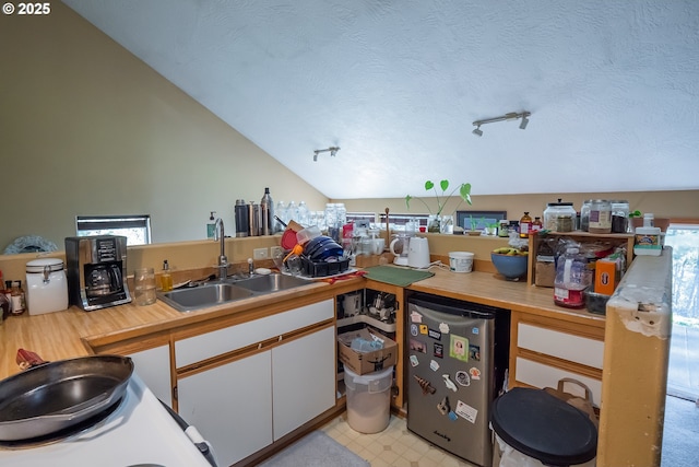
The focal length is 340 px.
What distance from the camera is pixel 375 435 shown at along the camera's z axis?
75.7 inches

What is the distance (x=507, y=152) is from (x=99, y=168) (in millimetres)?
4716

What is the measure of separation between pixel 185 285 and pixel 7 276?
699 mm

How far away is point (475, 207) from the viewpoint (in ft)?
17.6

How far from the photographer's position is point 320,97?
3.86 meters

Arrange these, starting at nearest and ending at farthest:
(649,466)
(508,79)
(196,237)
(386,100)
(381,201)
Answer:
(649,466) → (508,79) → (386,100) → (196,237) → (381,201)

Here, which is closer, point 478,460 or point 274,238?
point 478,460

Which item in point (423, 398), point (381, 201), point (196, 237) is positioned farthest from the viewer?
point (381, 201)

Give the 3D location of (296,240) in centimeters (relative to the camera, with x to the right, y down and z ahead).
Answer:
(-36, 4, 225)

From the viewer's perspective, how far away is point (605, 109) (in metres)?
2.95

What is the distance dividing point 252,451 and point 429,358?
38.6 inches

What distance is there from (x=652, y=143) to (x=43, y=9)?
609 cm

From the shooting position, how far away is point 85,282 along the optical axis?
147 centimetres

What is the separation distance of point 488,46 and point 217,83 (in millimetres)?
3073

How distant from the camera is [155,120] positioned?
416 centimetres

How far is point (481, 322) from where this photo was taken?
157cm

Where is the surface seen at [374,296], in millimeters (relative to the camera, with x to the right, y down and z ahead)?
(173, 445, 2359)

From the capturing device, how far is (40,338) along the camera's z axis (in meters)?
1.14

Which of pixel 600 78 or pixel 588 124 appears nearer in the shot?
pixel 600 78

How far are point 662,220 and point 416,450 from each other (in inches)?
167

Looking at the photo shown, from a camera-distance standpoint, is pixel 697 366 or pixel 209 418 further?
pixel 697 366

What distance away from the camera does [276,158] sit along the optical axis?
18.4 ft

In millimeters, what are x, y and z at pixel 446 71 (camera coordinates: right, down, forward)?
(858, -1434, 2980)
